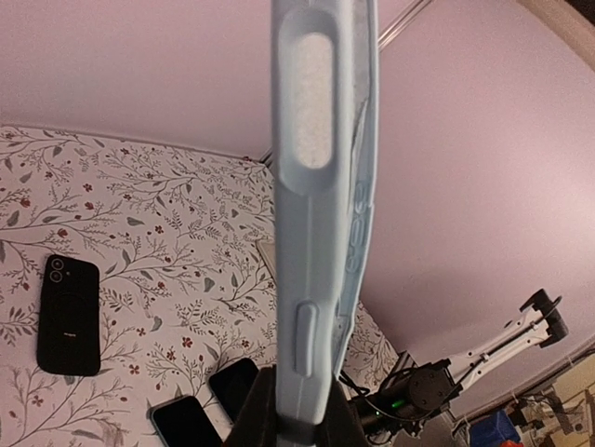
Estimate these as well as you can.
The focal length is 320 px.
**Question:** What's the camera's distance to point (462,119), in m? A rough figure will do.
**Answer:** 0.73 m

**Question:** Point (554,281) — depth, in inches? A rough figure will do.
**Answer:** 24 in

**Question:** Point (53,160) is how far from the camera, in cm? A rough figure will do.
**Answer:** 41 cm

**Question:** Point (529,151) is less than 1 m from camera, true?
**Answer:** yes

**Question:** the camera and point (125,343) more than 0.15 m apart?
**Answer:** yes

